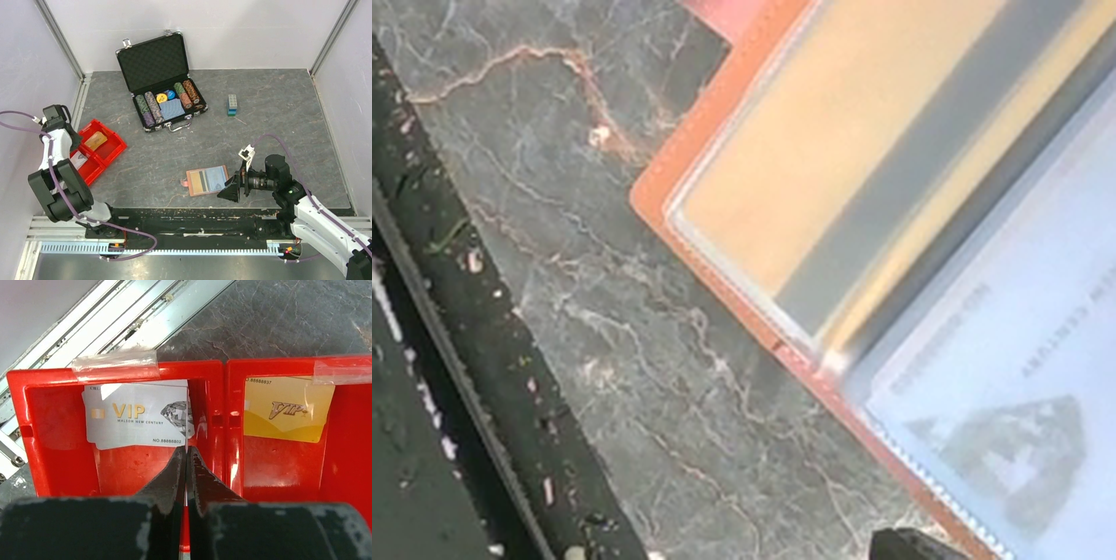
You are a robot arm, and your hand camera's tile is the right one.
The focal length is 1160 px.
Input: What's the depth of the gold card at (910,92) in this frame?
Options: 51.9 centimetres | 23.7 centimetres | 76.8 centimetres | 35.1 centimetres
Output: 23.7 centimetres
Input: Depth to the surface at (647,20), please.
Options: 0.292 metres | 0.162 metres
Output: 0.292 metres
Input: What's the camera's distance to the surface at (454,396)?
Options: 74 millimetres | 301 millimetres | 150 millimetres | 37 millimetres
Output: 301 millimetres
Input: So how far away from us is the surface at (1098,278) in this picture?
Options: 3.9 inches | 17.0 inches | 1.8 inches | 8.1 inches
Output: 8.1 inches
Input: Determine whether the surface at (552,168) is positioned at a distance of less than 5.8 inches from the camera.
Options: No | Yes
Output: No
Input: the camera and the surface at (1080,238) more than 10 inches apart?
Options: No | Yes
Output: No
